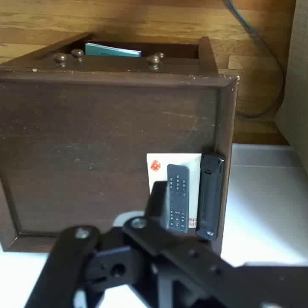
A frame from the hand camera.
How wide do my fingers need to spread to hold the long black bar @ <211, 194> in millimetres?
Around 47 mm.
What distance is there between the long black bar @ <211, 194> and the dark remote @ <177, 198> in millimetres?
Around 71 mm.
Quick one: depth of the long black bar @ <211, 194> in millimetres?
Around 631 mm.
